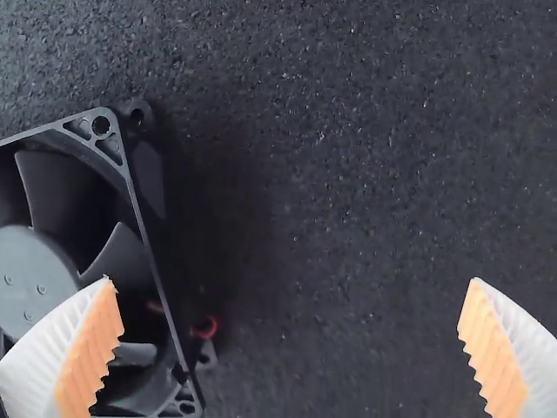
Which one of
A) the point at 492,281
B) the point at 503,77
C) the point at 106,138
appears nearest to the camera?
the point at 106,138

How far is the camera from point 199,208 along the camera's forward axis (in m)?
0.145

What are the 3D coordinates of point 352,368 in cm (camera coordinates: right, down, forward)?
(2.4, 5.3, 16.2)

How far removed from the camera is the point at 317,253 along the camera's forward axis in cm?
14.8

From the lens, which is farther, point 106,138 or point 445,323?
point 445,323

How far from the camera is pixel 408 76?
131 mm

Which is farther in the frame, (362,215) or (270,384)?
(270,384)

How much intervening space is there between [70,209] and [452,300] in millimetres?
123

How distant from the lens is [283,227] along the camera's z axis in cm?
14.6

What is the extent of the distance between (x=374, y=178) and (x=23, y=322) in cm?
11.7

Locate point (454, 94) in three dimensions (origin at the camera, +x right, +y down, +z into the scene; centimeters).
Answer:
(5.1, -3.8, 13.2)

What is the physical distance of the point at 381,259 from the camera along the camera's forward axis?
0.148 meters

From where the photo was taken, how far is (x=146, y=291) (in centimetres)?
12.3

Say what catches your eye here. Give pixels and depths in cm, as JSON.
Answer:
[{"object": "fan", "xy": [79, 252], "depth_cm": 12.0}]

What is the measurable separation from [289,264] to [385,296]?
33 millimetres

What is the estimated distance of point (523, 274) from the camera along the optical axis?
0.150 metres

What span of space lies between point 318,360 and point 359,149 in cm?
7.4

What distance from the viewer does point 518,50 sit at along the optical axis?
12.6cm
